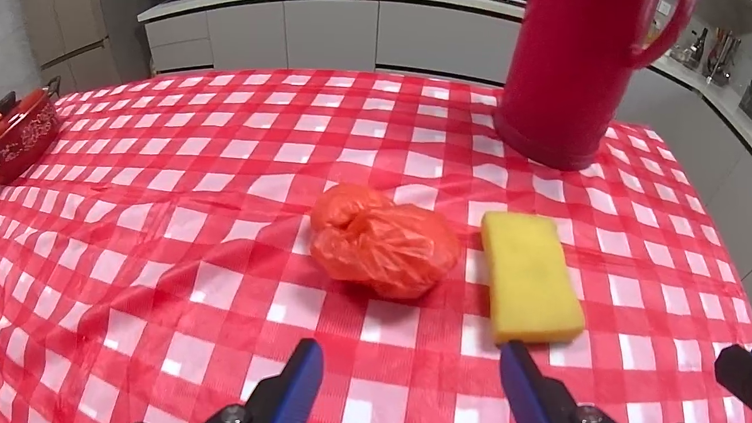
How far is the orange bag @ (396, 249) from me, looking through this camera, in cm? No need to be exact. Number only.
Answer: 19
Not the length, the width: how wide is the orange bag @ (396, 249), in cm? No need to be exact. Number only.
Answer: 5
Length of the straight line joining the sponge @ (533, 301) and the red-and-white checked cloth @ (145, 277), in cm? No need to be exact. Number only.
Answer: 28
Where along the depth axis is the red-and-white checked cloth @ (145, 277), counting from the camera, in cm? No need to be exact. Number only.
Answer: 21
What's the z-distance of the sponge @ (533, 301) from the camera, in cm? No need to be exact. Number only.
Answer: 21
